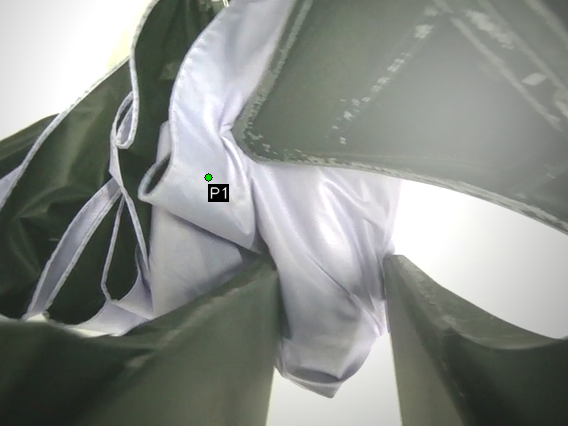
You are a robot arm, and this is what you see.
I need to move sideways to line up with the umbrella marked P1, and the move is four centimetres left.
